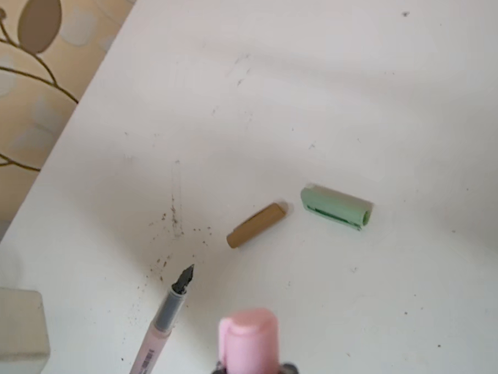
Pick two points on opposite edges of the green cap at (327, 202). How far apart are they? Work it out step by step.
Real size ≈ 5.7 cm
Edge pixels: (301, 193), (369, 218)
Size in pixels = √((369 − 301)² + (218 − 193)²) = 72 px
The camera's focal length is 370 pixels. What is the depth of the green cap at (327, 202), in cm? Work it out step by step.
Distance = focal length × real size ÷ size in pixels = 370 × 5.7 ÷ 72 = 29.3 cm
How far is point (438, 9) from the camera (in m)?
0.307
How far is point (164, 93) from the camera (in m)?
0.481
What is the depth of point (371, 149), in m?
0.297
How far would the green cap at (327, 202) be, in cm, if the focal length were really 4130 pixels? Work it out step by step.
Distance = focal length × real size ÷ size in pixels = 4130 × 5.7 ÷ 72 = 327.0 cm
